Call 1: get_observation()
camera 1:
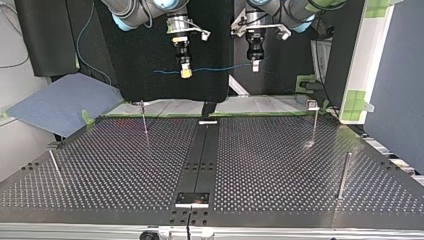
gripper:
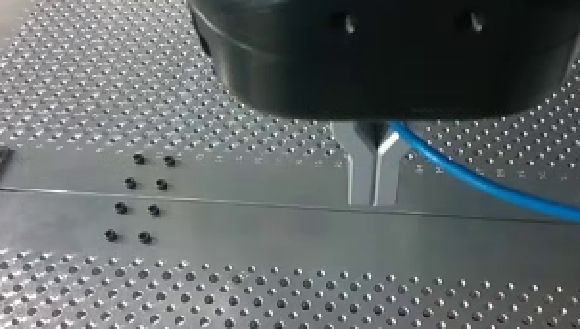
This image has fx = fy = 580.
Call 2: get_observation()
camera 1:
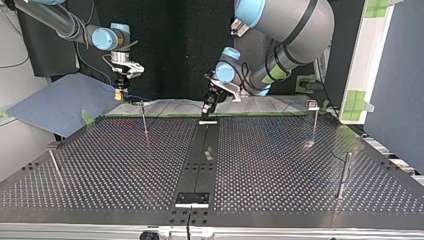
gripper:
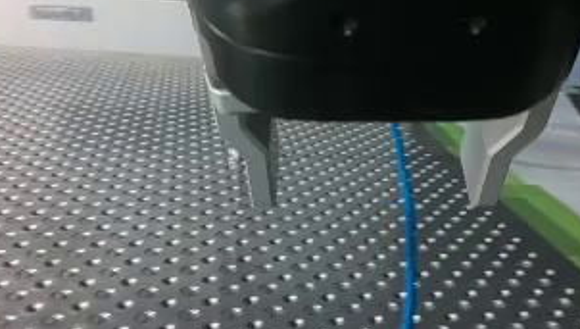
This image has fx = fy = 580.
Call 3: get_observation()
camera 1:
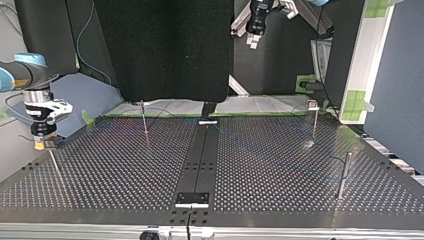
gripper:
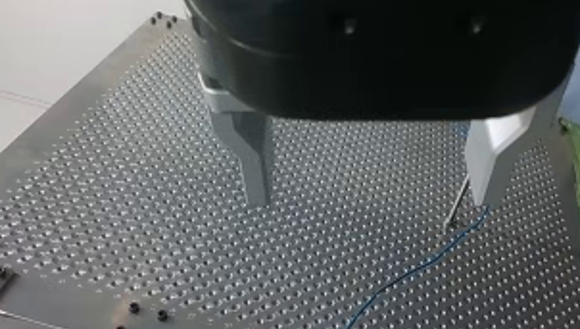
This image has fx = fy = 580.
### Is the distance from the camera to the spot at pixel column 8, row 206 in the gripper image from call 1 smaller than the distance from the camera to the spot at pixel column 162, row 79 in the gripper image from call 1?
yes

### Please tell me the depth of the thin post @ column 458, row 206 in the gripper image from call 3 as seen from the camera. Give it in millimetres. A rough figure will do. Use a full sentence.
The z-distance from the camera to the thin post @ column 458, row 206 in the gripper image from call 3 is 787 millimeters.

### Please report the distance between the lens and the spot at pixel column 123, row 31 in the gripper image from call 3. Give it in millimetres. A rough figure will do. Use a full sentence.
The photo places the spot at pixel column 123, row 31 in the gripper image from call 3 at a depth of 1764 millimeters.

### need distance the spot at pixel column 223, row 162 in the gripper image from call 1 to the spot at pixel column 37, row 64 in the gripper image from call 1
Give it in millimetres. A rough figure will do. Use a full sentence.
The real-world distance between the spot at pixel column 223, row 162 in the gripper image from call 1 and the spot at pixel column 37, row 64 in the gripper image from call 1 is approximately 269 millimeters.

